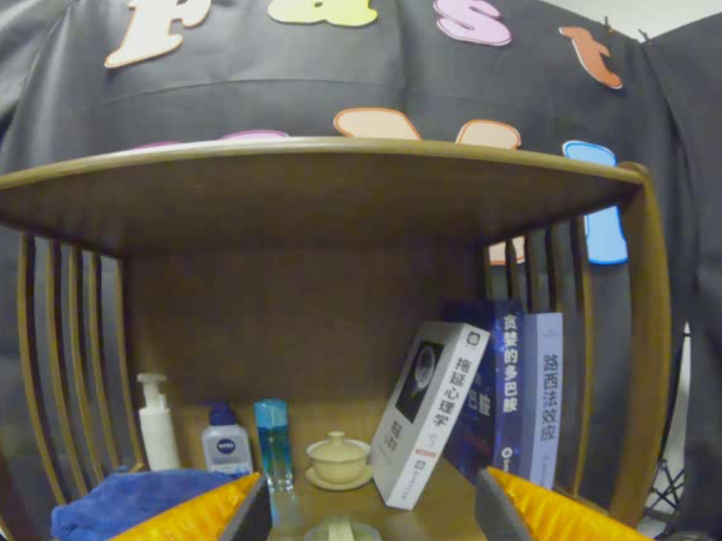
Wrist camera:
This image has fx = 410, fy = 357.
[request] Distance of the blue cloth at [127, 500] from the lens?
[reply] 11.5 inches.
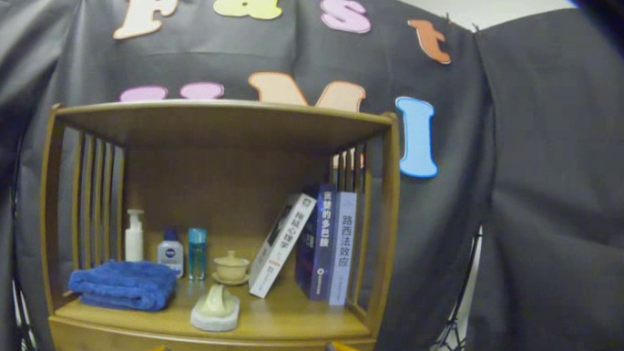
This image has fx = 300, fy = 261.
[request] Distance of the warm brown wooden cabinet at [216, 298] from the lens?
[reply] 15.9 inches.
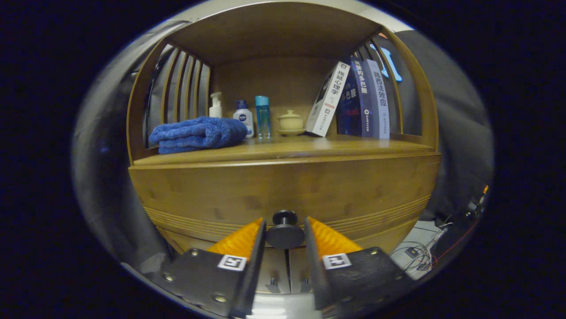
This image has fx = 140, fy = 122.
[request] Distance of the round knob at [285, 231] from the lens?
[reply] 4.6 inches.
